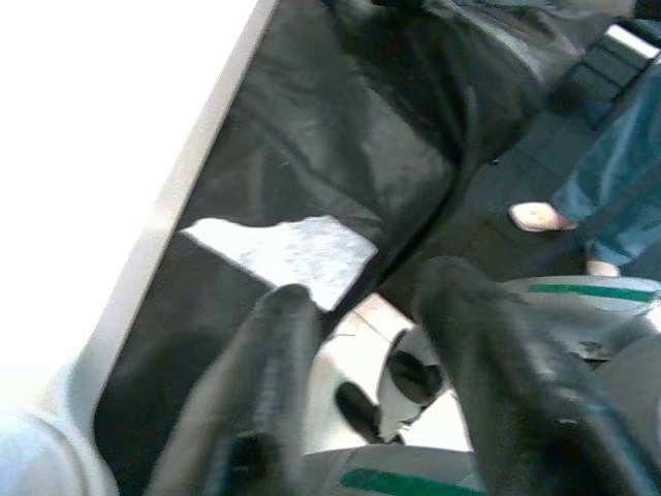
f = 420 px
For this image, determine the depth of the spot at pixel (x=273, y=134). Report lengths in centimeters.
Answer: Maybe 19.9 cm.
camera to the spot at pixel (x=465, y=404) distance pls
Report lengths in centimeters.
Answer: 7.9 cm from the camera.
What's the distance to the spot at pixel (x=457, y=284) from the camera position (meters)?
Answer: The camera is 0.088 m from the spot at pixel (x=457, y=284).
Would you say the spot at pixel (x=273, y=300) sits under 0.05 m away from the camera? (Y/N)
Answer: N.
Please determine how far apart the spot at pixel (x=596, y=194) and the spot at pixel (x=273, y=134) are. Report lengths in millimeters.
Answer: Somewhere around 983 mm.
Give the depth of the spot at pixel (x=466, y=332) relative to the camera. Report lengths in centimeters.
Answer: Estimated at 7.7 cm.
